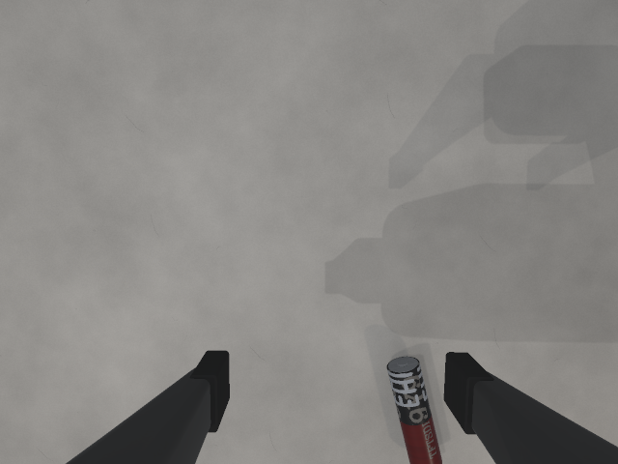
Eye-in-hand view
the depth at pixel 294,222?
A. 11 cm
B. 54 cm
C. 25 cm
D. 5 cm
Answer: C
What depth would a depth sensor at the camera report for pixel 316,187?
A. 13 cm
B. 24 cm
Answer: B
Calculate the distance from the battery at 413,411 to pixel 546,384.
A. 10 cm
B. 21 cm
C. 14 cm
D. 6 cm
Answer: A
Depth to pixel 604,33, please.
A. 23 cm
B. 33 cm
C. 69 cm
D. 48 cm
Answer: A
